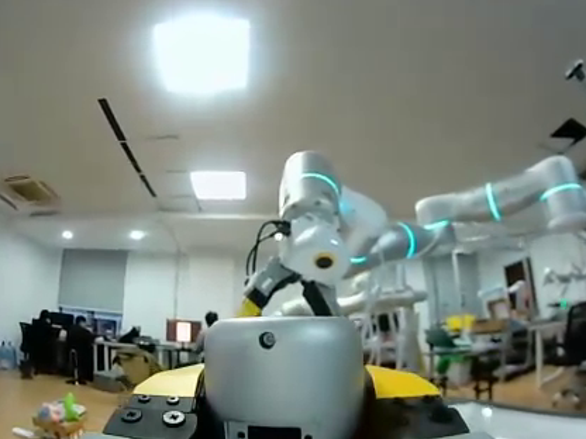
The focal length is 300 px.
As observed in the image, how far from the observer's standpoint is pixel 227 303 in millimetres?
4531

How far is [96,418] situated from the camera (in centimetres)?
195.6

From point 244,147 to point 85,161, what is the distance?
5.709ft

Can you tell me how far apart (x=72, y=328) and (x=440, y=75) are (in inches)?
222.27

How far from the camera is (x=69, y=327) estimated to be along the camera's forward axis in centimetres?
359.7

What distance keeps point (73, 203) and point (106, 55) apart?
2.704m

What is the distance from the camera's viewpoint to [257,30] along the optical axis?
158.1 centimetres

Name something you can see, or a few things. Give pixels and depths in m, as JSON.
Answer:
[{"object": "inspection probe", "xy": [285, 421], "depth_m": 0.065}]

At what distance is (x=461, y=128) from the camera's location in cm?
241.0

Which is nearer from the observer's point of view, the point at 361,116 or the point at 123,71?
the point at 123,71

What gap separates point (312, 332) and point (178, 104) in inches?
95.85

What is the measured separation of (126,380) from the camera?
298.4 cm

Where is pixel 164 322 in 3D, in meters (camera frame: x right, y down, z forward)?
(-2.090, 1.646, 4.297)

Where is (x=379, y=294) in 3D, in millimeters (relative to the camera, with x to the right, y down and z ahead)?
(465, 399, 1514)

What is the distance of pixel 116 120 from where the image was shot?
7.014 feet

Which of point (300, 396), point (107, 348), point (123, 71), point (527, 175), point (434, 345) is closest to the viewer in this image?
point (300, 396)

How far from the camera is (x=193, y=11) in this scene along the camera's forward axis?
138.8cm

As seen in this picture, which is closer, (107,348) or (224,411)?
(224,411)
